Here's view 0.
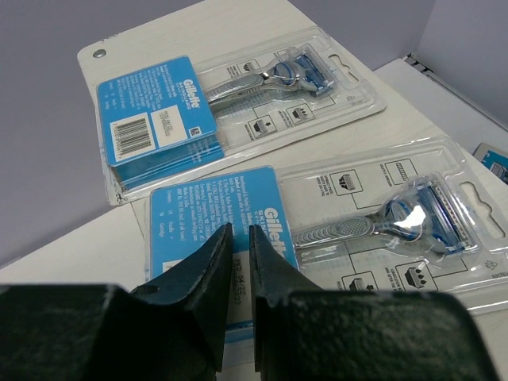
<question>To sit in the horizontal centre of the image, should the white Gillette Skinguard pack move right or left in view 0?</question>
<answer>right</answer>
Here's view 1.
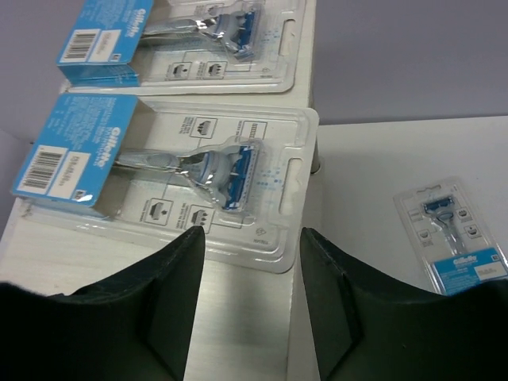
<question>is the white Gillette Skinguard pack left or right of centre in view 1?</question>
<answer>left</answer>
